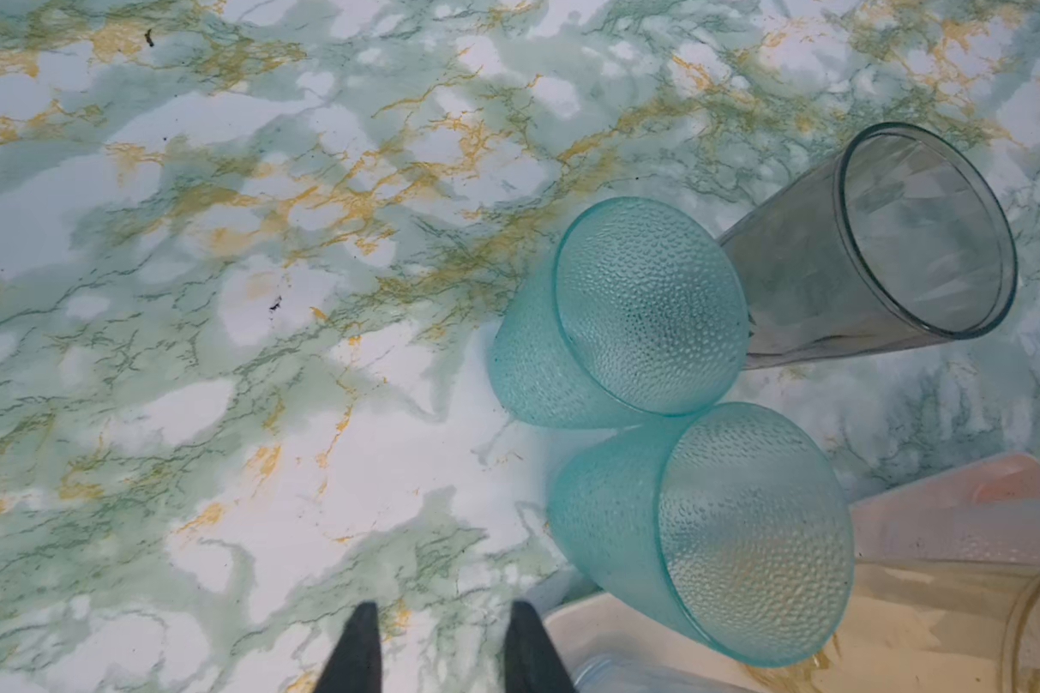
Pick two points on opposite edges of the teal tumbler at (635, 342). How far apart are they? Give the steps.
Actual size ≈ 7.5 cm
Opposite edges: (540, 267), (711, 402)
Apparent size = √((711 - 540)² + (402 - 267)²) = 218 px
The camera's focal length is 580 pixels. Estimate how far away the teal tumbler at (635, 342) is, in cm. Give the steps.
Distance from the camera = focal length · actual size / apparent size = 580 · 7.5 / 218 = 20.0 cm
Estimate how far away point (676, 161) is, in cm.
38.0
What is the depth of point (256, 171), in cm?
31.0
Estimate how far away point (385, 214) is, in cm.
32.2
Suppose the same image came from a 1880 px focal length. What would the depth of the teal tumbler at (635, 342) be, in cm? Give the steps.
Distance from the camera = focal length · actual size / apparent size = 1880 · 7.5 / 218 = 64.7 cm
